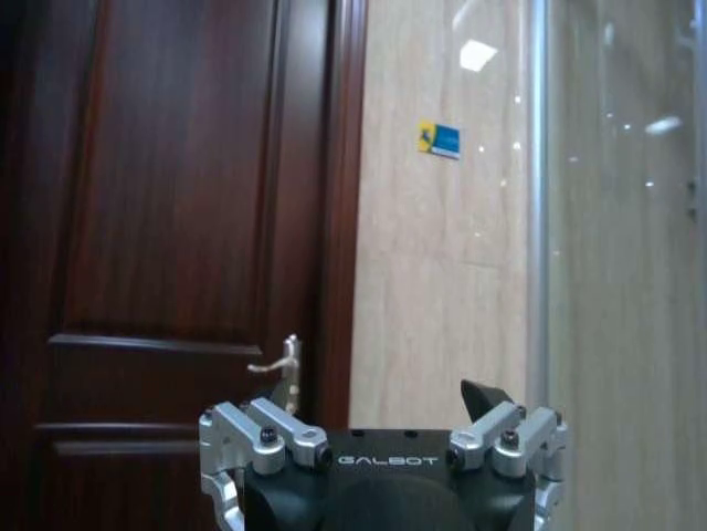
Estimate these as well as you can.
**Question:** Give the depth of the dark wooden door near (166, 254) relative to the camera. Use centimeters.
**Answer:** Roughly 83.2cm.

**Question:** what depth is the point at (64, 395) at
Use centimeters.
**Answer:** Roughly 75.2cm.

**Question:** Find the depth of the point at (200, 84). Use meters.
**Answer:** Roughly 0.886m.

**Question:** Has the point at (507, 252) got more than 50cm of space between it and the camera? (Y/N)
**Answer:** Y.

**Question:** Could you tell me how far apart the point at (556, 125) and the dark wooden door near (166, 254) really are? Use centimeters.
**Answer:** Roughly 108.4cm.

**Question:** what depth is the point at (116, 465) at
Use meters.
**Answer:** Roughly 0.770m.

